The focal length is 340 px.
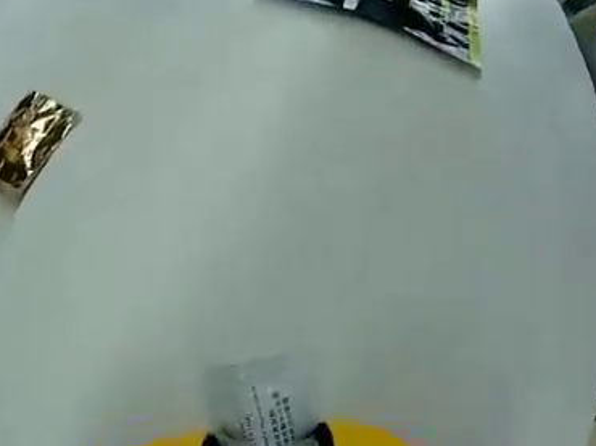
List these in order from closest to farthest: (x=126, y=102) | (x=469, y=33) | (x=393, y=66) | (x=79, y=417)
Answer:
(x=79, y=417) → (x=126, y=102) → (x=393, y=66) → (x=469, y=33)

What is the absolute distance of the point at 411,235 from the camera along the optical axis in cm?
14.6

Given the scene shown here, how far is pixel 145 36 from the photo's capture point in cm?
17.9

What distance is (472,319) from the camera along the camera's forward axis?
136mm

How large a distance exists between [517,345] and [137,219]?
18.8 cm

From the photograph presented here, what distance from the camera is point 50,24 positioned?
0.188m

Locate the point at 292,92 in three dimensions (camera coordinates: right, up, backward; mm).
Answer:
(-2, 67, -167)

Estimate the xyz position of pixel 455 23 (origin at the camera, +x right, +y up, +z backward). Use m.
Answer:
(0.120, 0.152, -0.204)

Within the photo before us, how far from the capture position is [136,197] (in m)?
0.141

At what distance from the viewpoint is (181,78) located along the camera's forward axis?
16.6 cm

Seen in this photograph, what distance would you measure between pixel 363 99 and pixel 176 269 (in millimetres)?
125

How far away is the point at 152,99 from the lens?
0.160 metres

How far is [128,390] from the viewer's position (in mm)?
113

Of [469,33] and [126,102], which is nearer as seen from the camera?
[126,102]

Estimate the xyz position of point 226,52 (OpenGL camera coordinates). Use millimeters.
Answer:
(-38, 99, -175)

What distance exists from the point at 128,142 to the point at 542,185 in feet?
0.753

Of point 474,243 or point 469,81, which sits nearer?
point 474,243

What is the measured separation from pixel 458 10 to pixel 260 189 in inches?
8.92

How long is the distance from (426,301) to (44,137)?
0.212 meters

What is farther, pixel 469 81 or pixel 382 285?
pixel 469 81

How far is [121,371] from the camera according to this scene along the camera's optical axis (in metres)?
0.115

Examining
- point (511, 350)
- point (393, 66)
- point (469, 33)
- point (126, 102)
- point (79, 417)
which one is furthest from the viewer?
point (469, 33)

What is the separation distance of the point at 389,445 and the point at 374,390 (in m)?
0.041
